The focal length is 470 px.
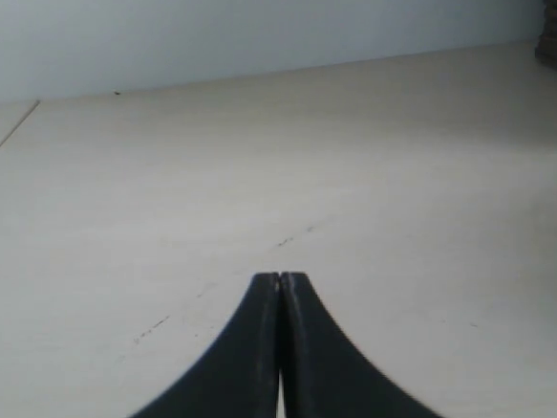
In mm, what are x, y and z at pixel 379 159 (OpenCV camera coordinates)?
(98, -48, 455)

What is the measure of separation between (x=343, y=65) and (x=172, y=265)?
0.416 m

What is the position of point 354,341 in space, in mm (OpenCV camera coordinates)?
(47, 81, 294)

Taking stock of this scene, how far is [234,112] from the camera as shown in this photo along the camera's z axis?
57.4 cm

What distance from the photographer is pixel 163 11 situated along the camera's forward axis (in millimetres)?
611

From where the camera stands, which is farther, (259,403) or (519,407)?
(519,407)

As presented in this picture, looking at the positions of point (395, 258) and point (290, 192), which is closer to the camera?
point (395, 258)

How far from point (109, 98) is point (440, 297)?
53.0cm

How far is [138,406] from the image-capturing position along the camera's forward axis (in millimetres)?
277

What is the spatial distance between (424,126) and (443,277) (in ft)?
0.717

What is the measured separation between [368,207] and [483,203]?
0.302 feet

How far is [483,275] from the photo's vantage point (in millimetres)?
325

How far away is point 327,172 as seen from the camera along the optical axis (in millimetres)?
447

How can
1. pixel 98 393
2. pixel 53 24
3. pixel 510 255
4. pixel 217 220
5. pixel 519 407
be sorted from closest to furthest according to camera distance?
pixel 519 407 → pixel 98 393 → pixel 510 255 → pixel 217 220 → pixel 53 24

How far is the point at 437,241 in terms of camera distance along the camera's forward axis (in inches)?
14.03

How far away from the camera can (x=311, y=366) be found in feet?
0.252

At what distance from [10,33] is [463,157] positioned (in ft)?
1.945

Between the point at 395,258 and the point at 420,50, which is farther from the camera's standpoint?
the point at 420,50

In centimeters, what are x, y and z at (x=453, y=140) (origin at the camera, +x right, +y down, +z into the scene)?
(17.3, -6.8, 46.6)

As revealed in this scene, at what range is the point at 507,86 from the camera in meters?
0.545

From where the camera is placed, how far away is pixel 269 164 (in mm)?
471

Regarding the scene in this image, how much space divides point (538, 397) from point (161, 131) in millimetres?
450

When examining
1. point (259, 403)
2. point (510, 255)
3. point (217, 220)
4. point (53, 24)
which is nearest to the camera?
point (259, 403)
